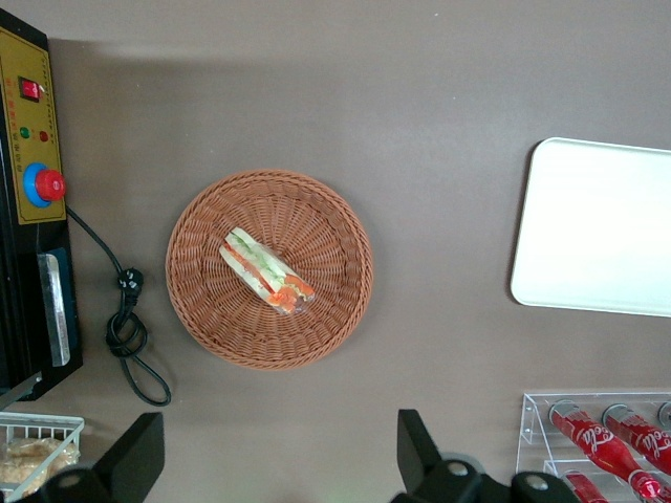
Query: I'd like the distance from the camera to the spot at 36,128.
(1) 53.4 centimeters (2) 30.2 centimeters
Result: 1
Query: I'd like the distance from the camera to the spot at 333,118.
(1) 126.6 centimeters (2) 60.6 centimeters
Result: 2
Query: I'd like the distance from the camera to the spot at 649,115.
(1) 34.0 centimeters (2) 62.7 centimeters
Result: 2
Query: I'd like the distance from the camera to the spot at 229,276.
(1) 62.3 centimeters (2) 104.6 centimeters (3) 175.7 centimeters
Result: 1
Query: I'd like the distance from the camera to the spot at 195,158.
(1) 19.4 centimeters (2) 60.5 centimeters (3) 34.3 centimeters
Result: 2
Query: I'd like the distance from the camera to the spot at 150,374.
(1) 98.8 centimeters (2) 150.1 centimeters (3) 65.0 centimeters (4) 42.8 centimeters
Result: 3
